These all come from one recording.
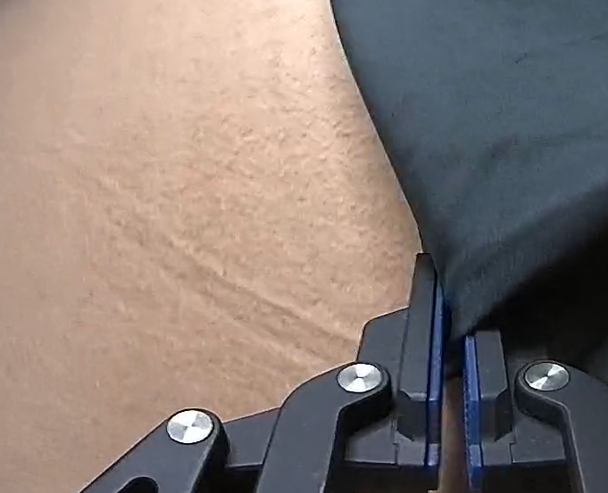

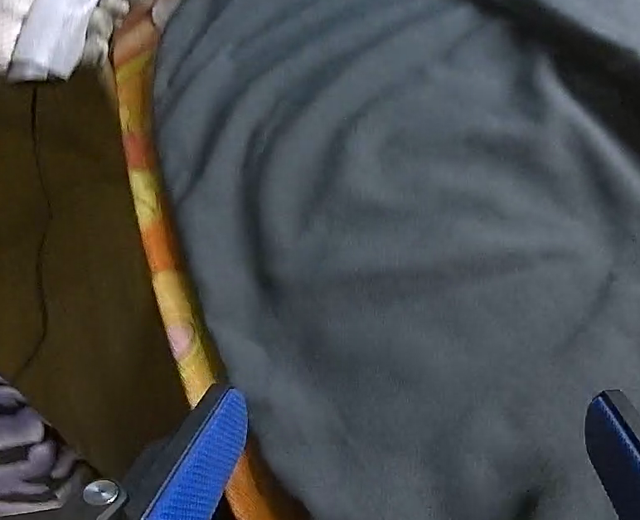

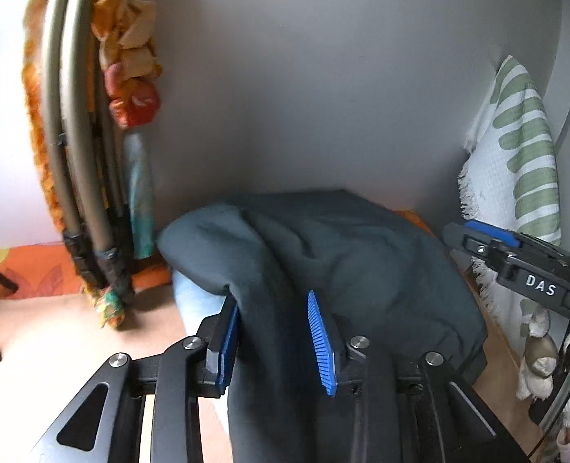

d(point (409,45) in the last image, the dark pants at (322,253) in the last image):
10.6 inches
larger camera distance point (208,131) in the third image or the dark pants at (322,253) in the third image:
point (208,131) in the third image
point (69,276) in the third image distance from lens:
7.3 inches
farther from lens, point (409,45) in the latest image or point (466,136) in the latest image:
point (466,136) in the latest image
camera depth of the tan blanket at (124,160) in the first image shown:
7.9 inches
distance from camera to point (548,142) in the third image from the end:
4.7 inches
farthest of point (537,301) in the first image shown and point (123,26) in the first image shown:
point (123,26) in the first image shown
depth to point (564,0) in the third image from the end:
5.6 inches
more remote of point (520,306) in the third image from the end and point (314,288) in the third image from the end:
point (314,288) in the third image from the end
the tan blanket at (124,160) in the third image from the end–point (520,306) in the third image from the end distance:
6.0 inches
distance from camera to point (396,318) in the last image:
6.3 inches
